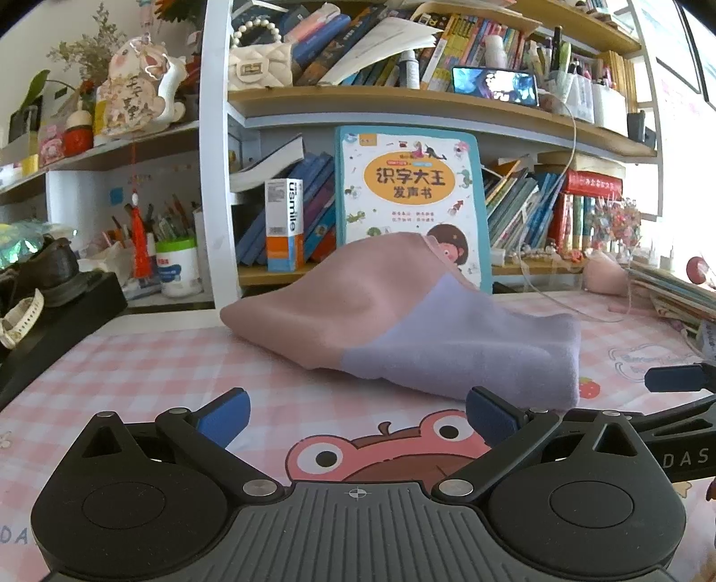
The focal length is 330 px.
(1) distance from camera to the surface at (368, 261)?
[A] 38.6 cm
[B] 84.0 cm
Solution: A
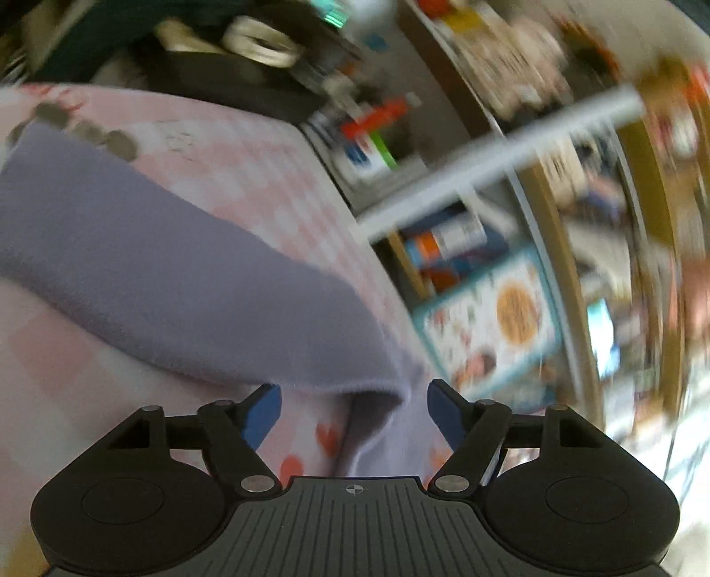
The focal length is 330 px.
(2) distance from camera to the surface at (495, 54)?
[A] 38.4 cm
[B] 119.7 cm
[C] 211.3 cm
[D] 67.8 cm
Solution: A
